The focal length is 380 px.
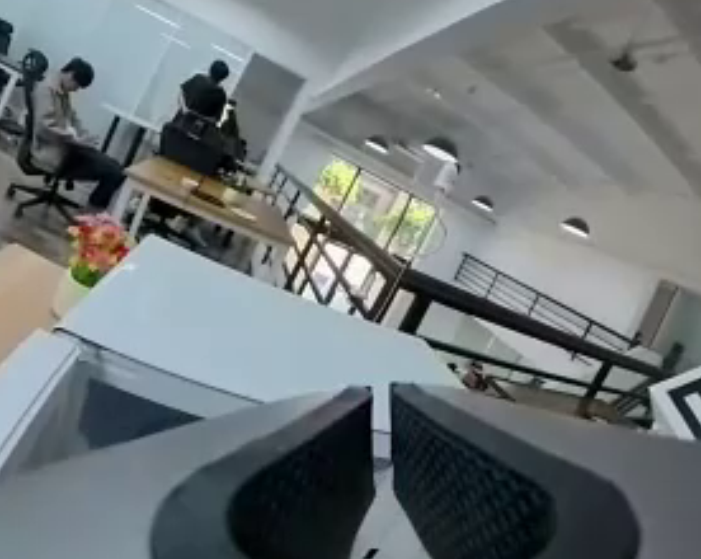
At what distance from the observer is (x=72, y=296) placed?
0.610m

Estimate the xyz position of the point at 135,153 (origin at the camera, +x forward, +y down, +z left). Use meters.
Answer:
(4.479, -1.520, 2.823)

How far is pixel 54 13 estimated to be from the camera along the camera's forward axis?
3588mm

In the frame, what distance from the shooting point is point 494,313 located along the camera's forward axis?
157.7 centimetres

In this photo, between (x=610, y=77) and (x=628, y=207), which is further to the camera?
(x=628, y=207)

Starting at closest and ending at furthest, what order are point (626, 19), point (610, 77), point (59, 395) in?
point (59, 395) → point (626, 19) → point (610, 77)

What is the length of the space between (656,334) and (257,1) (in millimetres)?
8471

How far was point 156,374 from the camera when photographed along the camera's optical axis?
26.3cm

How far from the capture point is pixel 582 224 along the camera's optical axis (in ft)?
19.209

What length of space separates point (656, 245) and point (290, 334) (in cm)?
723.2

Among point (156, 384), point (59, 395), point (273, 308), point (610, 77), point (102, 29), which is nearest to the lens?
point (59, 395)

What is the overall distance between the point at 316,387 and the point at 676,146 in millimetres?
5921

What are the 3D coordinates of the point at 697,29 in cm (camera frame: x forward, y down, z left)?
(197.0, -189.2, -285.6)

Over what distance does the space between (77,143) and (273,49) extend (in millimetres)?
3588

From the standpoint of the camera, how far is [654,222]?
5.427m

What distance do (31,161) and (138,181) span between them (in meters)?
1.075

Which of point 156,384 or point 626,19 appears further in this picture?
point 626,19

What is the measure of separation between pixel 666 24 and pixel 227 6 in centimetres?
528.2

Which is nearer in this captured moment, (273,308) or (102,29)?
(273,308)

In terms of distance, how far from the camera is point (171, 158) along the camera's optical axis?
257.4cm

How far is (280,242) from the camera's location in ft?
7.074

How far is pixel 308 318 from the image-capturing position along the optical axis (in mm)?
498

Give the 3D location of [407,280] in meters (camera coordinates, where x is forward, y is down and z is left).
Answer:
(1.393, 0.008, -0.206)
